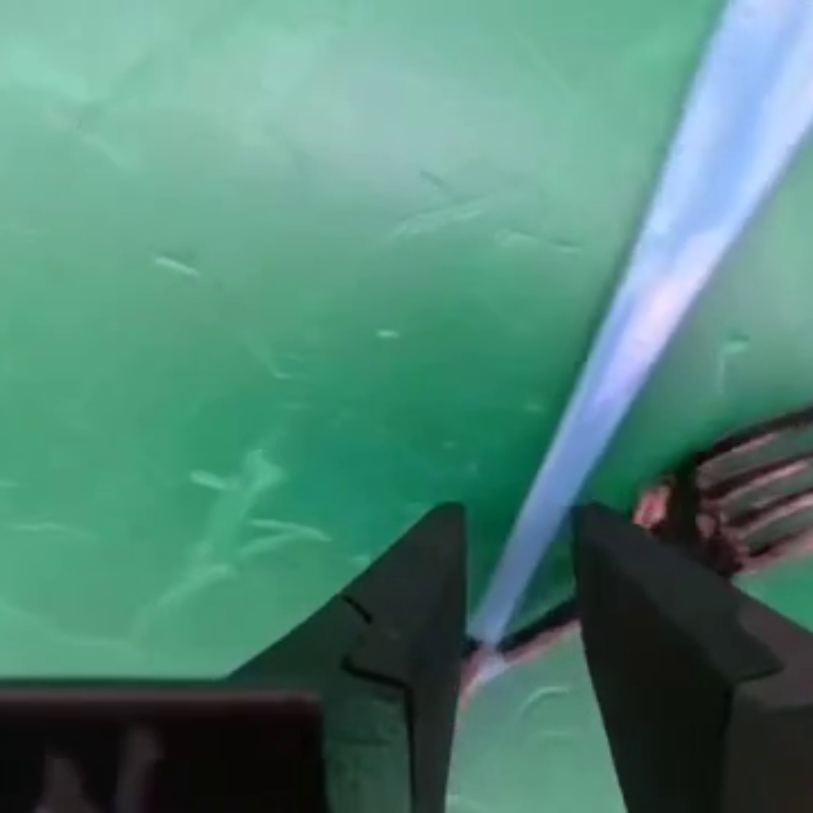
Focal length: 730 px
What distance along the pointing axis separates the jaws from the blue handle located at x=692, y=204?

1.8 centimeters

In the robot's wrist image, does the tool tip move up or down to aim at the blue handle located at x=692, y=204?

up

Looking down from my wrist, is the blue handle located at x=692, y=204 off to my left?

no

